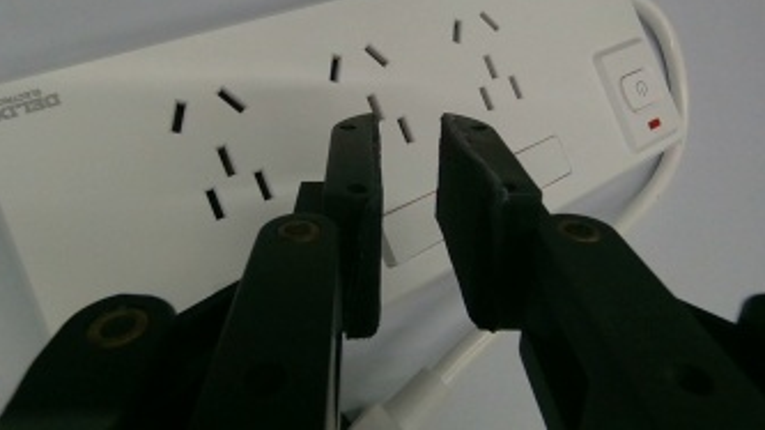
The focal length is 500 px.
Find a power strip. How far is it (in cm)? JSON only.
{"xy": [152, 148], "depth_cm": 11.9}
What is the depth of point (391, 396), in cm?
15.0
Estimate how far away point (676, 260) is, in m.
0.206
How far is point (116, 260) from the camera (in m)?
0.112
